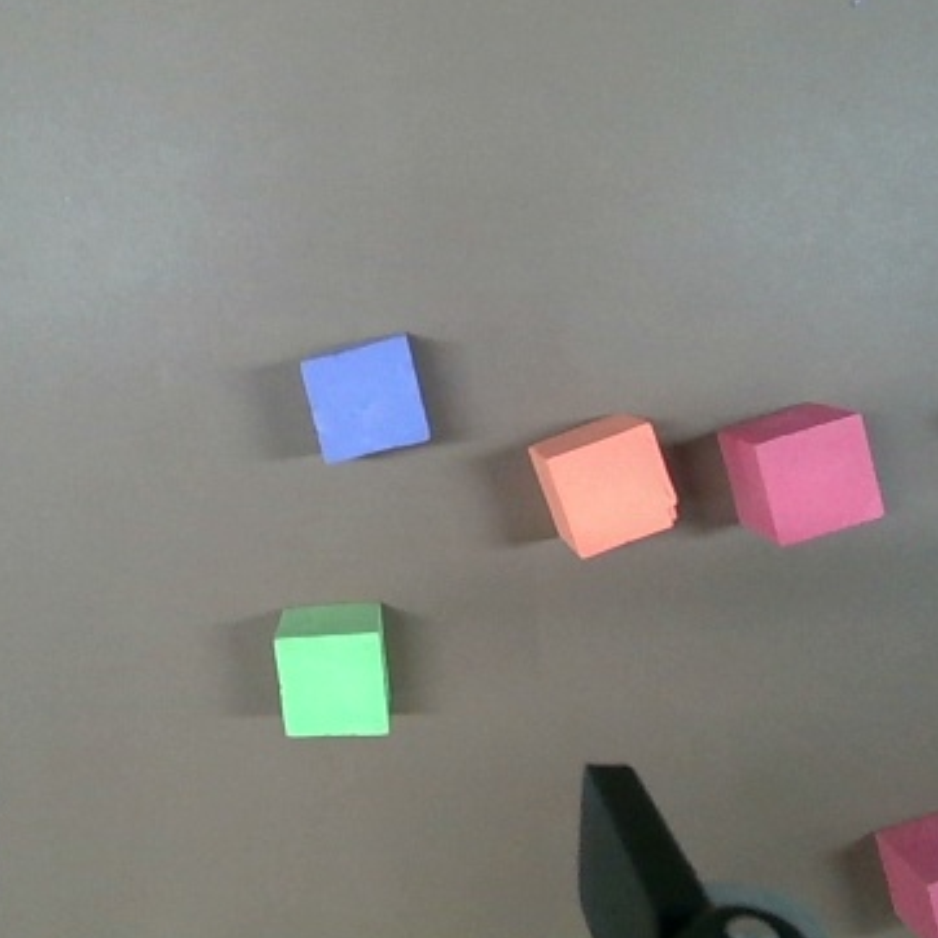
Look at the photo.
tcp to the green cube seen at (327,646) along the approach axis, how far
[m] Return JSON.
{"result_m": 0.39}

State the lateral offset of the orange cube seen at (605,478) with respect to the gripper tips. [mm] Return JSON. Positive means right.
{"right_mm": 148}

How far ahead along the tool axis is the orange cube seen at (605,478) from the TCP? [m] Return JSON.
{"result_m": 0.38}

